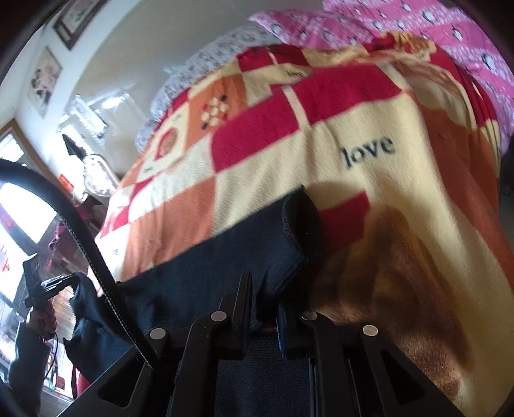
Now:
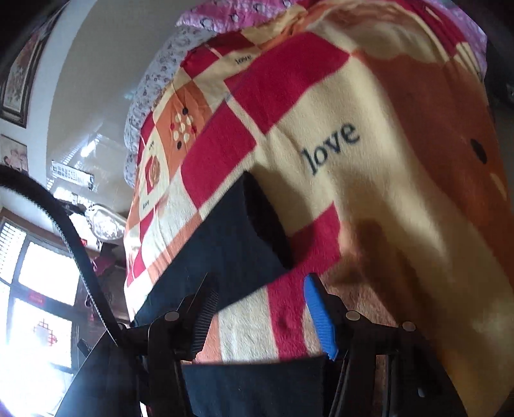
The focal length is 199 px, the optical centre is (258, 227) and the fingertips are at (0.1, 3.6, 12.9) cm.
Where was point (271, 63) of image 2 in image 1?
[336, 75]
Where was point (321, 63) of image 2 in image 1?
[377, 89]
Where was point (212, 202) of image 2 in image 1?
[233, 170]
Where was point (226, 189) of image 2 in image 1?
[254, 161]
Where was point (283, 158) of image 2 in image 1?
[322, 148]
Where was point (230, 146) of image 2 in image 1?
[273, 125]
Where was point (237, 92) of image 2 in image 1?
[296, 86]
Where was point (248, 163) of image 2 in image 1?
[286, 144]
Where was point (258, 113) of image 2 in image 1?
[310, 106]
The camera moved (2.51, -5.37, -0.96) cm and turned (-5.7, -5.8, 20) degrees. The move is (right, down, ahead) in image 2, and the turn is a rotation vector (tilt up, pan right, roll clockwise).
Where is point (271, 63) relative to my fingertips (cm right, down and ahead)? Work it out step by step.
Match in image 1: (336, 75)
Lens distortion: too large to triangulate
Depth by eye ≈ 16.5 cm
Right of the camera ≈ 1.5 cm
Down from the camera ≈ -18.3 cm
Offset = (right, down, depth) - fingertips = (1.5, -18.3, 16.5) - (0.1, 3.6, 12.9) = (1.4, -21.9, 3.6) cm
Between the fingers? no
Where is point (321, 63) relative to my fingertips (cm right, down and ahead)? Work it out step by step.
Match in image 1: (377, 89)
Lens distortion: too large to triangulate
Depth by eye ≈ 13.5 cm
Right of the camera ≈ 6.1 cm
Down from the camera ≈ -15.9 cm
Offset = (right, down, depth) - fingertips = (6.1, -15.9, 13.5) - (0.1, 3.6, 12.9) = (6.0, -19.5, 0.6) cm
Between the fingers? no
